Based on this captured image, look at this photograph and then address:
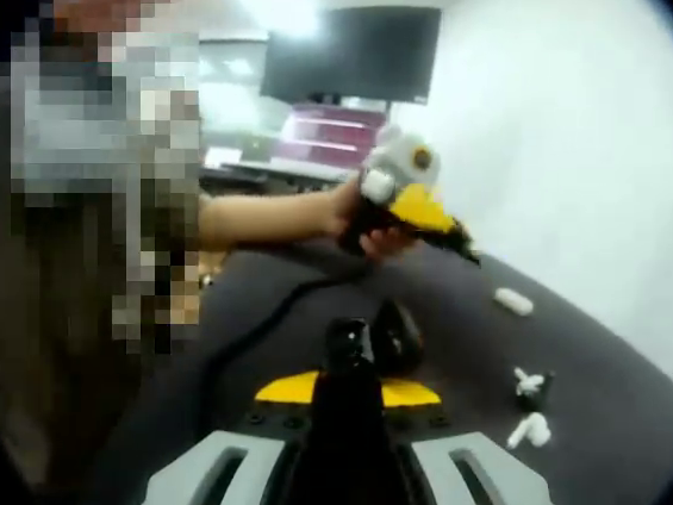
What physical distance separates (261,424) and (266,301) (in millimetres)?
128

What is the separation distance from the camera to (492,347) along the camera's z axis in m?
0.18

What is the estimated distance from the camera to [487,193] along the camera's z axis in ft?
2.56

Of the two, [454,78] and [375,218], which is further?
[454,78]

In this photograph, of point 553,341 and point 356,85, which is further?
point 356,85

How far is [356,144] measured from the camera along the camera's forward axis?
74.4 cm

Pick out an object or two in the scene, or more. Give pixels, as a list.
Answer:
- black tabletop (634, 403)

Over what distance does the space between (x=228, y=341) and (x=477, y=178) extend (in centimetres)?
100.8

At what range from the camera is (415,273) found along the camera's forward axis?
352mm

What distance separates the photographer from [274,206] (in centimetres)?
30.2

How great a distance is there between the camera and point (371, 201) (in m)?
0.20

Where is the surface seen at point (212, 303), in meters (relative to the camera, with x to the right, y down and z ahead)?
(-0.092, 0.037, 0.168)

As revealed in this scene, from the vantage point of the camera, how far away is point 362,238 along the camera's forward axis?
0.892 feet

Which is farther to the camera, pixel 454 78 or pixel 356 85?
pixel 454 78

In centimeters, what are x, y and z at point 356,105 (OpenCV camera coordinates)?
(6.3, -49.7, 74.3)

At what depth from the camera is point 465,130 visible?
0.93 metres

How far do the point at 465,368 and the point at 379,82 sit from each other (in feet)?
2.52

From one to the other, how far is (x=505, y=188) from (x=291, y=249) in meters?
0.75
